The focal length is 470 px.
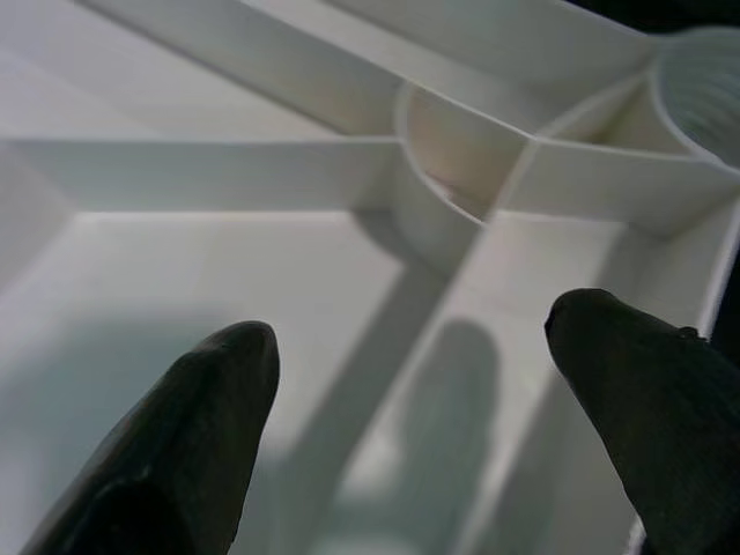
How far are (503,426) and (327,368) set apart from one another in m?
0.053

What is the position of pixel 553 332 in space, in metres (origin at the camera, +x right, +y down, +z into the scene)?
(0.041, 0.011, 0.103)

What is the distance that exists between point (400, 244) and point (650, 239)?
85 millimetres

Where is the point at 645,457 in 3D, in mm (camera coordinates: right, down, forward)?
(42, 26, 69)

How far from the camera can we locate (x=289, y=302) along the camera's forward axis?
153mm

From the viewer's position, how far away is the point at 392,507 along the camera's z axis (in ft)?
0.377

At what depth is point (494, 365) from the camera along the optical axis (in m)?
0.131

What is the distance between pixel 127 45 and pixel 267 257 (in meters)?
0.137

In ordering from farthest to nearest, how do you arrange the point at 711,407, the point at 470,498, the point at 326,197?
the point at 326,197, the point at 470,498, the point at 711,407

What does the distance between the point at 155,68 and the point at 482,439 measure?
20.6 cm

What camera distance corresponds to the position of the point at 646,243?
0.511 feet

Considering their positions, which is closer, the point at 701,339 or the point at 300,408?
the point at 701,339

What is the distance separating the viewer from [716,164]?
0.431ft

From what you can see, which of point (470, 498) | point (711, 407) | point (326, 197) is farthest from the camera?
point (326, 197)

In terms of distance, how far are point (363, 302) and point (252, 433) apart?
0.077 meters

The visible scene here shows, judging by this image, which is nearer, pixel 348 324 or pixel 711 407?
pixel 711 407

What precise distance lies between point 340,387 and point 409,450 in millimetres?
29

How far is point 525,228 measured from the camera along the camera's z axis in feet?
0.503

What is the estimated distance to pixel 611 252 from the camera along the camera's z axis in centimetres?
15.3

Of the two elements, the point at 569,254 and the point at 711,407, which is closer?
the point at 711,407

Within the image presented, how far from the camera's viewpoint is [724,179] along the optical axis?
0.133m

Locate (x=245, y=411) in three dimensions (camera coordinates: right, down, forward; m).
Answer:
(-0.021, 0.022, 0.080)

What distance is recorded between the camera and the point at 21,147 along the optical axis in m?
0.149
